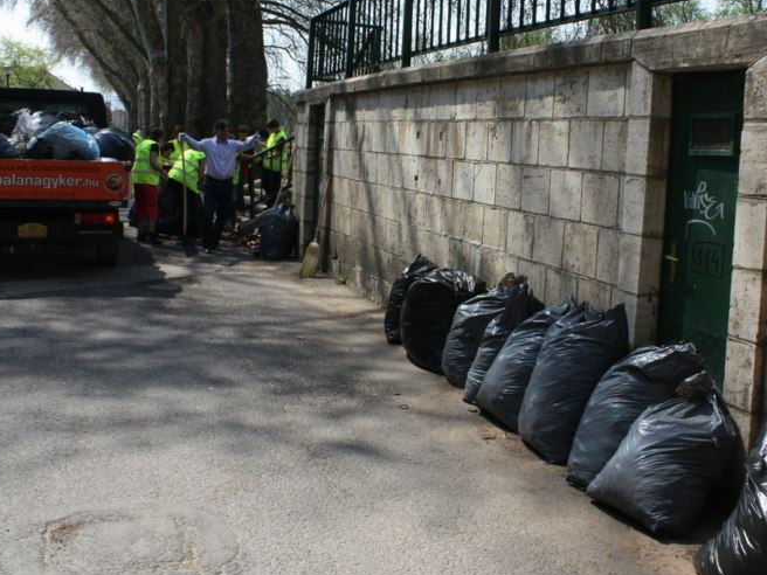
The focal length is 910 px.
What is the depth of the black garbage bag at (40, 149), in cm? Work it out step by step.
Opposite edges: (22, 152), (54, 152)
Real span ≈ 33.7 cm
Span in pixels = 54 - 22 = 32 px
Distance = focal length * real span / span in pixels = 910 * 33.7 / 32 = 958.3 cm
